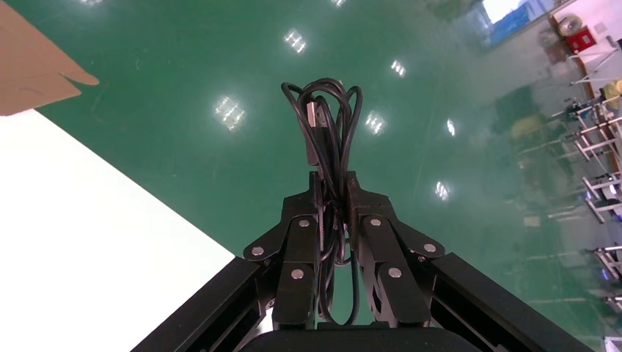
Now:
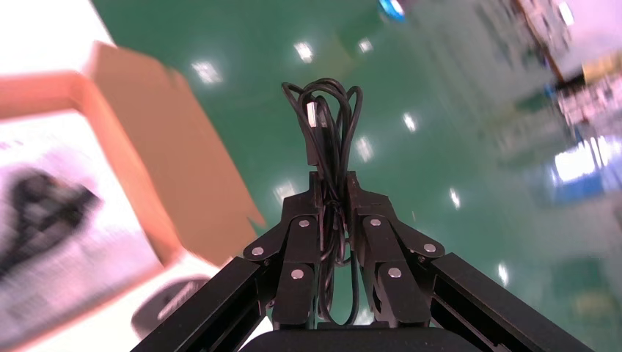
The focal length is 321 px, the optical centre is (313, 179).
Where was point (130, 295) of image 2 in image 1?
out of view
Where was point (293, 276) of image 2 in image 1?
on the gripper
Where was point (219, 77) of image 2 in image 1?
out of view
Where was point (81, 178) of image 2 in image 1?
out of view
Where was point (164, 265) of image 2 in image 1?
out of view
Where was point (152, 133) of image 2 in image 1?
out of view
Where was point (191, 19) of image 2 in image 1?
out of view
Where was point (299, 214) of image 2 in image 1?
on the gripper
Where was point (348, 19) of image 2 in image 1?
out of view
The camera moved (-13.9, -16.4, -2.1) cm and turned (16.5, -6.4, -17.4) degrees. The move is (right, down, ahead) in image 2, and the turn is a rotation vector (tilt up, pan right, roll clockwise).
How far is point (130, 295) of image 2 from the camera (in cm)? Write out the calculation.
Same point in image 1: out of view, so can't triangulate
Estimated depth ≈ 34.0 cm
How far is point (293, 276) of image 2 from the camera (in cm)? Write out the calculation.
Same point in image 1: it moves with the camera, so can't triangulate
Estimated depth ≈ 8.9 cm
